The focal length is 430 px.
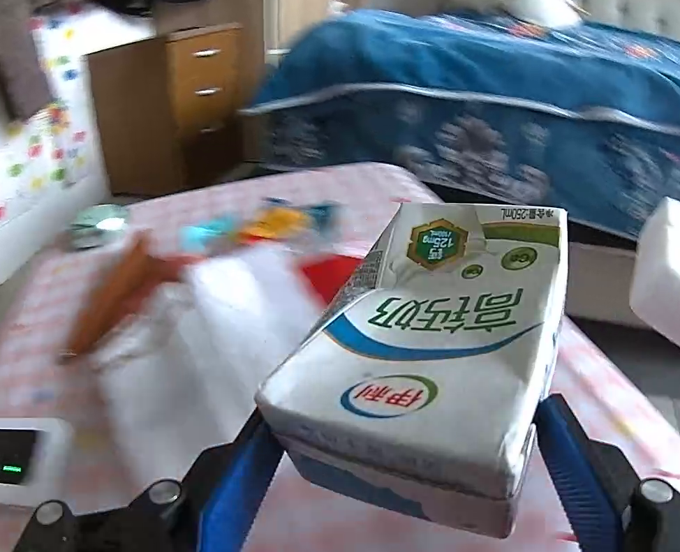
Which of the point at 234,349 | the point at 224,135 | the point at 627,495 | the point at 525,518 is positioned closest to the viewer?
the point at 627,495

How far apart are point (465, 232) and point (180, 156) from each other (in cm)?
139.4

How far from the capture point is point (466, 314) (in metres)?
0.109

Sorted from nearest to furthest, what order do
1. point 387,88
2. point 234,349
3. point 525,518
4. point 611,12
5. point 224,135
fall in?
point 525,518 → point 234,349 → point 387,88 → point 224,135 → point 611,12

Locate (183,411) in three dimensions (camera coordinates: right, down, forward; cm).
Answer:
(-7.9, 6.5, 19.6)

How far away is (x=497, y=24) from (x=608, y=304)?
1.610 meters

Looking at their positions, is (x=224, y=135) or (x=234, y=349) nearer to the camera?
(x=234, y=349)

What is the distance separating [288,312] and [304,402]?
134mm

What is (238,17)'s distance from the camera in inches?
54.35

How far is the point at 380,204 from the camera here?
421mm

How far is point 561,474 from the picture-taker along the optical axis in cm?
7.8

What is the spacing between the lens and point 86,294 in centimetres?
31.8

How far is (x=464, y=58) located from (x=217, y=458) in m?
0.555

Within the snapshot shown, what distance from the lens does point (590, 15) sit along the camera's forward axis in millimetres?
1711

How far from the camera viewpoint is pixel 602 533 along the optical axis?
57 millimetres

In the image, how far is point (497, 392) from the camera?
0.279 ft

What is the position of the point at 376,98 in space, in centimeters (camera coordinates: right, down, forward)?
(4.2, -23.8, 54.0)

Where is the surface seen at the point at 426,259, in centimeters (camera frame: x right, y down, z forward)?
(2.8, -0.5, 13.7)

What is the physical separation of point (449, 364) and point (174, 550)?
0.233 feet

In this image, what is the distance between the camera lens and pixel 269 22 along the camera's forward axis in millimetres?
1380

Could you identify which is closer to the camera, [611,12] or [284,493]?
[284,493]

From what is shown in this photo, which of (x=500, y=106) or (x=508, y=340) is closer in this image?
(x=508, y=340)

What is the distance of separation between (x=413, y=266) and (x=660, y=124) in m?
0.552
